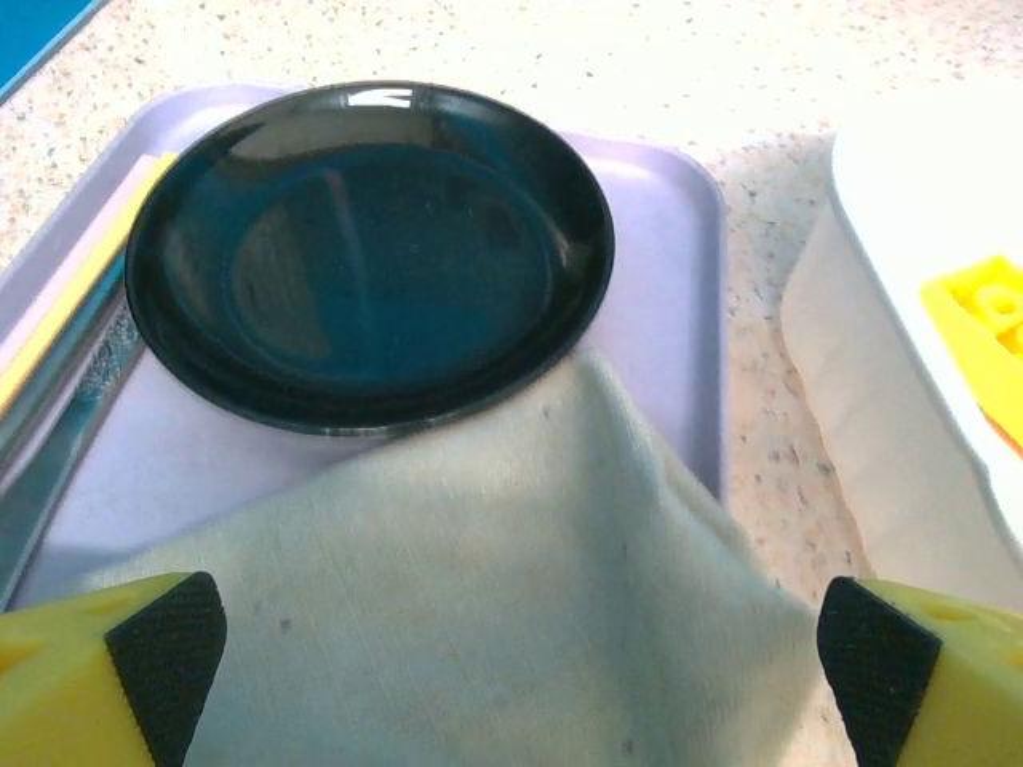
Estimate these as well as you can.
Which way, up or down in the image, would the pale cloth located at (481, 593) have to slide to end up at the white tray located at (895, 306)? Answer: Up
Tell me which way the white tray located at (895, 306) should move sideways to be centred in the frame. Answer: Left
Someone wants to drag the lavender tray located at (680, 336) to the pale cloth located at (481, 593). Do they drag it right or left in the picture? Answer: Left
Moving the pale cloth located at (481, 593) toward the black plate located at (370, 258): up or down, as seen in the picture? Answer: Up
Is the black plate located at (370, 258) found to the left or right of the white tray located at (895, 306) in this wrist-cam image? Answer: Left
Suppose the fingers open to 7 cm. Is the black plate located at (370, 258) too wide to slip between them? Answer yes or no. Answer: Yes
Camera-relative depth: does the white tray located at (895, 306) move closer or farther to get to the black plate located at (370, 258)? Answer: Farther
